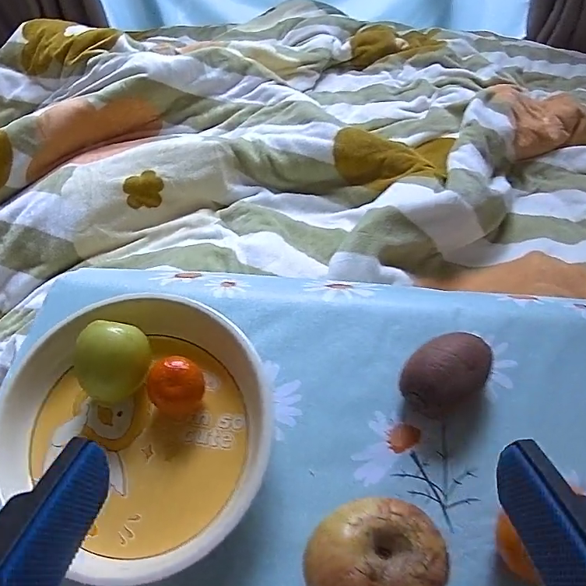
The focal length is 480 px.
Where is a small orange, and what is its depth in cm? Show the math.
Pixel: (174, 382)
Endpoints: (147, 381), (204, 395)
Size in the image = √((204 − 147)² + (395 − 381)²) = 59 px
Real size ≈ 3.8 cm
Distance = focal length × real size ÷ size in the image = 480 × 3.8 ÷ 59 = 30.9 cm
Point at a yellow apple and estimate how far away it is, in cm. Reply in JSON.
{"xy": [375, 561], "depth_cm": 19.9}
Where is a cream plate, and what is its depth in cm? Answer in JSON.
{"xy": [254, 371], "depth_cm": 28.9}
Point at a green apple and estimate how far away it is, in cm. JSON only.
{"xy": [111, 359], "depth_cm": 28.8}
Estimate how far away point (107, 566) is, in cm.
23.8
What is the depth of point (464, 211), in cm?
55.8
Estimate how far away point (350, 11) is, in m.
1.233
